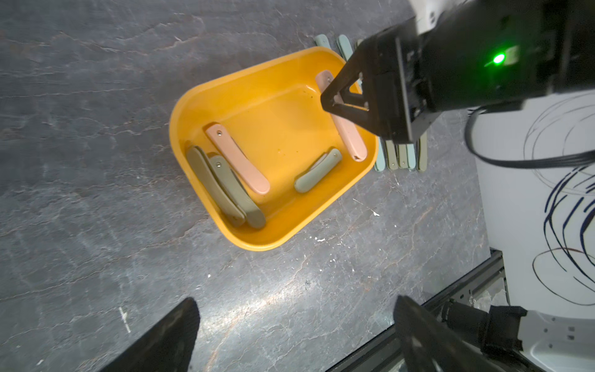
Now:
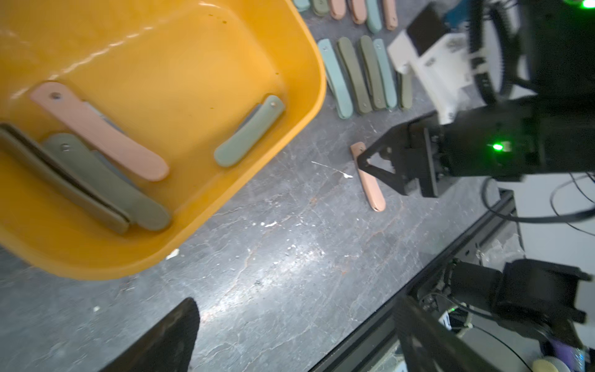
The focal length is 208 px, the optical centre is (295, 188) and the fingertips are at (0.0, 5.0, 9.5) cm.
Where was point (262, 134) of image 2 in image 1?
[326, 174]
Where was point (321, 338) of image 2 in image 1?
[344, 341]
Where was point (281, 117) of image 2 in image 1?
[338, 164]
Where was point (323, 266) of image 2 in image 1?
[352, 281]
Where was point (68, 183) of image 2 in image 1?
[219, 187]
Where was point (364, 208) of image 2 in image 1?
[385, 242]
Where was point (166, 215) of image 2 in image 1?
[264, 219]
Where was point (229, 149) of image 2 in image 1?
[304, 181]
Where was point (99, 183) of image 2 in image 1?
[233, 190]
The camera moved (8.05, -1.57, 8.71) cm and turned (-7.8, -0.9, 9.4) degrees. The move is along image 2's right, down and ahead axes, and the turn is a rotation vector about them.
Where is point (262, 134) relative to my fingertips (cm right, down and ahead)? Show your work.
In image 1: (326, 174)
Lens distortion: small
Without the rotation = (326, 174) rotated by (7.8, 0.9, -9.4) degrees = (325, 140)
Disparity in x = 325 - 262 = 63 px
Pixels from centre = 325 - 295 = 30 px
Depth = (focal length * move right - pixels from centre * move ahead) / disparity = (208 * 8.05 - 30 * 8.71) / 63 = (1674.4 - 261.3) / 63 = 1413.1 / 63 = 22.4 cm
Right of the camera ≈ -3.5 cm
Down from the camera ≈ -5.5 cm
Offset = (right, down, depth) - fingertips = (-3.5, -5.5, 22.4) - (0.0, 5.0, 9.5) = (-3.5, -10.5, 12.9) cm
Between the fingers? no
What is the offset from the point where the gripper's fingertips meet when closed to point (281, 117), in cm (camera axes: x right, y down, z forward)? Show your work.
In image 1: (338, 164)
Lens distortion: small
Without the rotation = (338, 164) rotated by (7.8, 0.9, -9.4) degrees = (336, 127)
Disparity in x = 336 - 281 = 55 px
Pixels from centre = 336 - 295 = 41 px
Depth = (focal length * move right - pixels from centre * move ahead) / disparity = (208 * 8.05 - 41 * 8.71) / 55 = (1674.4 - 357.11) / 55 = 1317.29 / 55 = 24.0 cm
Right of the camera ≈ -1.5 cm
Down from the camera ≈ -7.7 cm
Offset = (right, down, depth) - fingertips = (-1.5, -7.7, 24.0) - (0.0, 5.0, 9.5) = (-1.5, -12.7, 14.5) cm
Between the fingers? no
